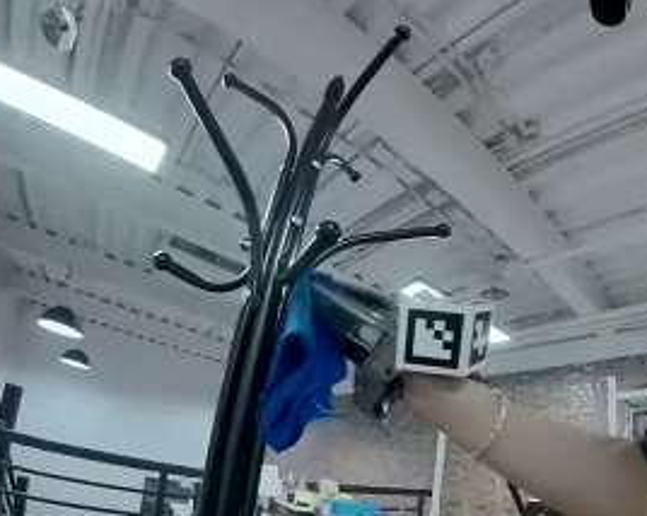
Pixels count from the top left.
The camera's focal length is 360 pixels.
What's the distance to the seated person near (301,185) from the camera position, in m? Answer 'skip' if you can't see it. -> skip
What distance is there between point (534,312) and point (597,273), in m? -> 0.94 m
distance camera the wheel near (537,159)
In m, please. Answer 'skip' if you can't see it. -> skip
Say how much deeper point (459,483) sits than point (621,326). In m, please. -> 0.75 m
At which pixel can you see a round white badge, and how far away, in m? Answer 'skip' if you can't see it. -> skip
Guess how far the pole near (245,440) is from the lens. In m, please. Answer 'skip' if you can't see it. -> 0.33 m
